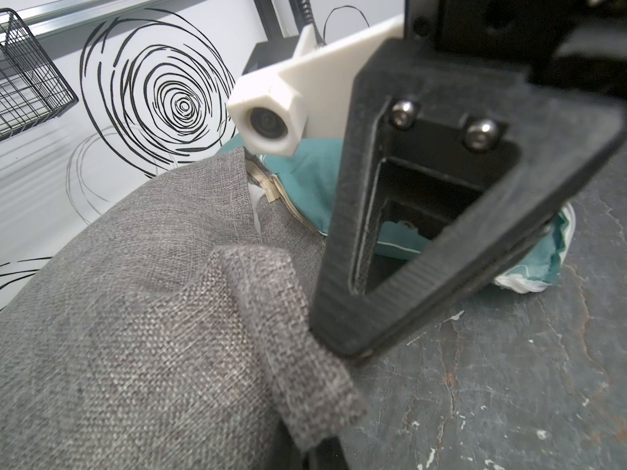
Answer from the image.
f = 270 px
Input: Can you tell how far the spot at pixel (173, 450) is from the camera?
(A) 7.2 cm (B) 13.5 cm
Output: A
Input: How far does the spot at pixel (540, 390) lie from the point of view of this shot?
(A) 21.4 cm (B) 14.0 cm (C) 32.9 cm
Output: A
Input: Ranking the spot at pixel (546, 373) and the spot at pixel (93, 110) by distance from the camera, which comes out farther?
(A) the spot at pixel (546, 373) (B) the spot at pixel (93, 110)
Output: B
Input: What's the straight distance from the spot at pixel (23, 302) over to the spot at pixel (546, 373)?
(A) 8.6 cm (B) 17.2 cm (C) 34.4 cm
Output: C
